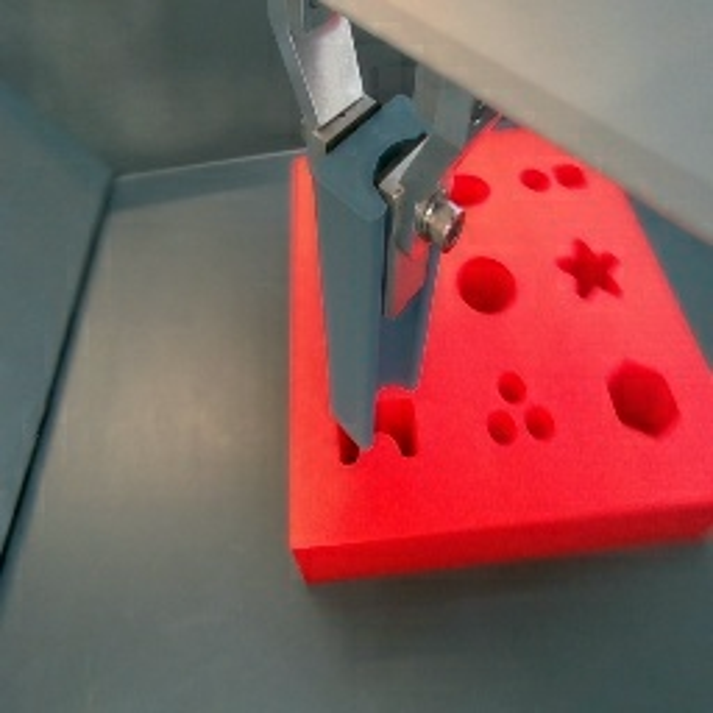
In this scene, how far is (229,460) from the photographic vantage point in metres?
0.281

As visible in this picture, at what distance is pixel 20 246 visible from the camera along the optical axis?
1.090ft

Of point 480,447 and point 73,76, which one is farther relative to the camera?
point 73,76

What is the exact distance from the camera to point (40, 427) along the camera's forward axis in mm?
299

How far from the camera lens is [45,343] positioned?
0.318 m

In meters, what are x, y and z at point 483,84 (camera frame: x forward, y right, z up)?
(0.074, 0.023, 0.035)

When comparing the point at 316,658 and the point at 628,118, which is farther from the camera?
the point at 316,658

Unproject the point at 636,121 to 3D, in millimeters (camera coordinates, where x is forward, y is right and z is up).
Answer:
(61, 41, 25)

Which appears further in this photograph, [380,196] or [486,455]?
[486,455]

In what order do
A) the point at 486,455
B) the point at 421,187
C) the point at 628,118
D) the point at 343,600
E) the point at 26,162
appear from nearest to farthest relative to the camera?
the point at 628,118 < the point at 421,187 < the point at 486,455 < the point at 343,600 < the point at 26,162

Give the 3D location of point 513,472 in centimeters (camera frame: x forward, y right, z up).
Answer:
(21.5, 8.2, -4.3)

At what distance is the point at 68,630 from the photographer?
241mm

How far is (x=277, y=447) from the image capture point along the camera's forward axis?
0.933 ft

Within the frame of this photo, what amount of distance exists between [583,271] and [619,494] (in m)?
0.123

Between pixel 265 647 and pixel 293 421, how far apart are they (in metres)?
0.092

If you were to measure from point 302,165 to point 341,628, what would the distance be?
24.2cm

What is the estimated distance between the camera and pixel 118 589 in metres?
0.250

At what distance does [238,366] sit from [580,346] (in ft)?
0.729

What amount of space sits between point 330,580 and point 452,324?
131mm

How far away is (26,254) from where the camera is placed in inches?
13.09

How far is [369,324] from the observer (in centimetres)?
14.5

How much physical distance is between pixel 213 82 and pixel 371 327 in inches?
12.58

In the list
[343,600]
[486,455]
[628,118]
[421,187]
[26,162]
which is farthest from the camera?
[26,162]
